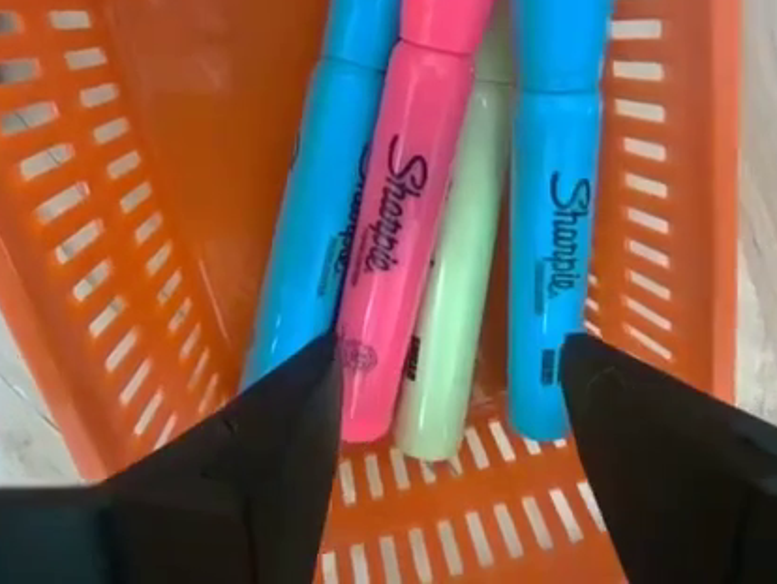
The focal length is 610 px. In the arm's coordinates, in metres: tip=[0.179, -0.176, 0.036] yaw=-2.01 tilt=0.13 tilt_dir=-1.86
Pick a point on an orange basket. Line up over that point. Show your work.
Orange basket: at (74, 190)
Spot straight below the gripper: (427, 296)
Error right in the image: about -0.064 m
Error up in the image: about 0.028 m
Image right, in the arm's axes = (cos(yaw), sin(yaw)) = (cos(-2.01), sin(-2.01)) = (-0.425, -0.905)
Image up, in the arm's axes = (-sin(yaw), cos(yaw)) = (0.905, -0.425)
Move = error right * image right + error up * image up = -0.064 * (-0.425, -0.905) + 0.028 * (0.905, -0.425) = (0.053, 0.046) m
New position = tip + move = (0.179, -0.176) + (0.053, 0.046) = (0.232, -0.130) m
Distance to move = sqrt(0.053^2 + 0.046^2) = 0.070 m
Lined up before moving (within 0.02 m)? 0.070 >= 0.02, so no
